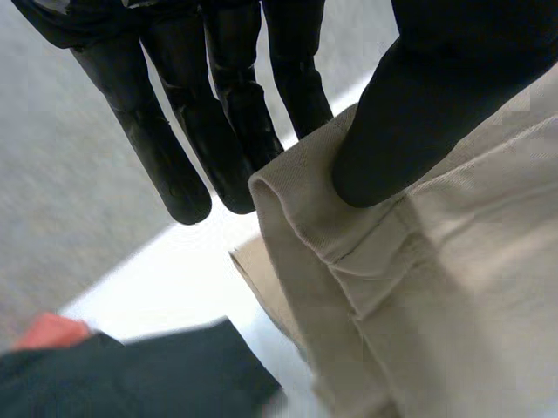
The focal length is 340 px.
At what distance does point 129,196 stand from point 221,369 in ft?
1.71

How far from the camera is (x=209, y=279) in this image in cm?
46.9

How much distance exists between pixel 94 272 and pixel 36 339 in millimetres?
147

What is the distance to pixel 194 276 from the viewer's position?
0.50 metres

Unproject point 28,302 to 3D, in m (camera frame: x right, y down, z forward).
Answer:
(-0.475, 0.172, 0.641)

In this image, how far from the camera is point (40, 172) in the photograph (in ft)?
2.01

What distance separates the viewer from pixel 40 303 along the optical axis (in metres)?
0.65

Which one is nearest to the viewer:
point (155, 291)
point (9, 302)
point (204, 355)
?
point (204, 355)

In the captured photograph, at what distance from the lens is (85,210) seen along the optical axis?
0.66 m

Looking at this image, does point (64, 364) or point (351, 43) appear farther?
point (351, 43)

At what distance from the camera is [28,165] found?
0.60 m

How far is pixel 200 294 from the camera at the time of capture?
17.62 inches

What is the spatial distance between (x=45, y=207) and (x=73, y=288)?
0.554 feet

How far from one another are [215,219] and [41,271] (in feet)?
1.14

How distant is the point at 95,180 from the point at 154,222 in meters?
0.14

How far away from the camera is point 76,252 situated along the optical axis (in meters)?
0.66

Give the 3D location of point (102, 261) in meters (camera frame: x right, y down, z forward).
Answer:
(-0.359, 0.101, 0.690)

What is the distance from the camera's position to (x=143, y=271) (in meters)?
0.61

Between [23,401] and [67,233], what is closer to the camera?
[23,401]

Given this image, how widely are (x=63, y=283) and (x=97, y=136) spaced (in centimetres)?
29.5

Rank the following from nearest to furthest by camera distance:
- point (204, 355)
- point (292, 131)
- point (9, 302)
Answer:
point (204, 355) < point (9, 302) < point (292, 131)

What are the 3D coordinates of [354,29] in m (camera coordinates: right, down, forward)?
(0.191, -0.469, 0.870)

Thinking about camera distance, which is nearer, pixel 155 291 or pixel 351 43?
pixel 155 291
